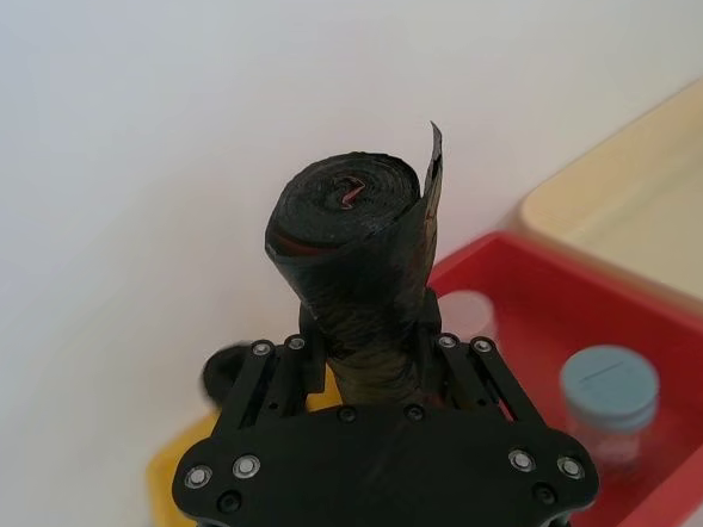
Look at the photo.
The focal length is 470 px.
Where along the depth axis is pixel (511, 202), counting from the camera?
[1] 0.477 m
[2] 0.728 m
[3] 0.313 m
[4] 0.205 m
[1] 0.477 m

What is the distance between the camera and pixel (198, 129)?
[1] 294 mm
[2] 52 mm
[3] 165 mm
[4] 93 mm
[1] 294 mm

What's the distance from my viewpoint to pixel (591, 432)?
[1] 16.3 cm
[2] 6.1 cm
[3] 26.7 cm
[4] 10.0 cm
[3] 26.7 cm

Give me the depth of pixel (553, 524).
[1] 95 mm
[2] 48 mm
[1] 95 mm

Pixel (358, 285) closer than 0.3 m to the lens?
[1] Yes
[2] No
[1] Yes

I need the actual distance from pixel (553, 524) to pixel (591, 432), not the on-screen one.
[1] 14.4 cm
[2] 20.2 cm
[2] 20.2 cm

